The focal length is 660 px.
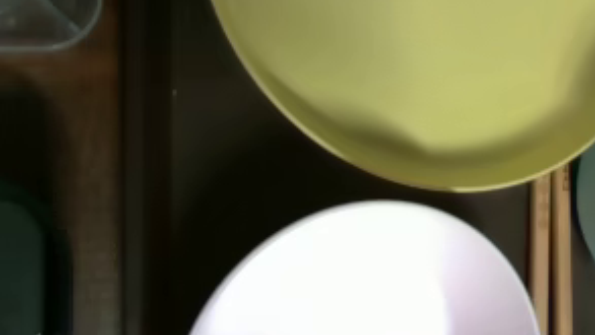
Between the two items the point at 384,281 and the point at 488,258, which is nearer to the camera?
the point at 488,258

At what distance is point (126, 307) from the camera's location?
22.6cm

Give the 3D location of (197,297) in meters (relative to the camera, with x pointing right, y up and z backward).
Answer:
(-0.033, -0.044, -0.232)

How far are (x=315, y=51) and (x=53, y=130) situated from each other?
0.293 ft

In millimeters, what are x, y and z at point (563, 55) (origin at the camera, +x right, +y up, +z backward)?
(109, 46, -257)

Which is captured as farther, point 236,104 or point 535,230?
point 535,230

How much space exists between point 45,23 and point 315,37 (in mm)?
87

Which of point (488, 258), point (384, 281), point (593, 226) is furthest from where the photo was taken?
point (593, 226)

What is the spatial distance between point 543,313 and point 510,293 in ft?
0.212

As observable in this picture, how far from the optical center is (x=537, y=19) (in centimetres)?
25.6

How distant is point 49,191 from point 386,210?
0.107 meters

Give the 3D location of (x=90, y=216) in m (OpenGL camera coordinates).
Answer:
(-0.066, -0.016, -0.224)

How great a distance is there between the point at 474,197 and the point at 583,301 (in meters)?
0.071

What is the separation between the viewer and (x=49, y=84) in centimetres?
22.1

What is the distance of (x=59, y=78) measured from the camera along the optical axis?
221 millimetres

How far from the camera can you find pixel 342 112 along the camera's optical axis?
235mm

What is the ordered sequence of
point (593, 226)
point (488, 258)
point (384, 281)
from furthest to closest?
point (593, 226), point (384, 281), point (488, 258)

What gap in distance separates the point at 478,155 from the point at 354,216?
73 mm

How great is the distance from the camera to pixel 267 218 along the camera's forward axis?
0.777ft

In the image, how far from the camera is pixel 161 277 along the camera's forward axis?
22.8 centimetres

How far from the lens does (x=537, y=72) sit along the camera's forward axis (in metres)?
0.256

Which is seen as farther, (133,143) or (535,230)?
(535,230)

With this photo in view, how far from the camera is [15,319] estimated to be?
0.714ft
